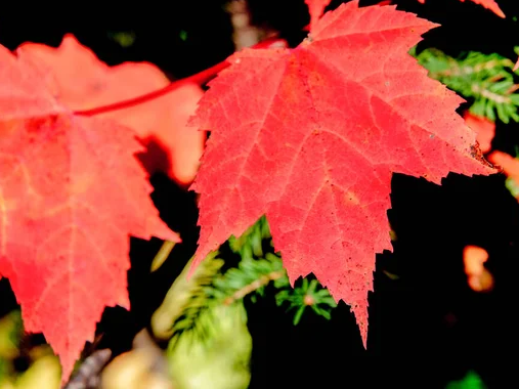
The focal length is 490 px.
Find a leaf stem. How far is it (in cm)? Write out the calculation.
Position in the image: (172, 86)
Opposite edges: (78, 115), (278, 41)
Size in pixels = sqrt((278 - 78)^2 + (115 - 41)^2) = 213 px
Actual size ≈ 5.7 cm
Depth = focal length * actual size / size in pixels = 490 * 5.7 / 213 = 13.1 cm
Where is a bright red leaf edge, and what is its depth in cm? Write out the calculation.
Position in the image: (326, 144)
Opposite edges: (193, 267), (430, 25)
Size in pixels = sqrt((430 - 193)^2 + (267 - 25)^2) = 339 px
Actual size ≈ 7.1 cm
Depth = focal length * actual size / size in pixels = 490 * 7.1 / 339 = 10.3 cm
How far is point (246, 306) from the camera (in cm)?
12.8
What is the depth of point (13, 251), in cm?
11.0
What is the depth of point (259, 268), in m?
0.126
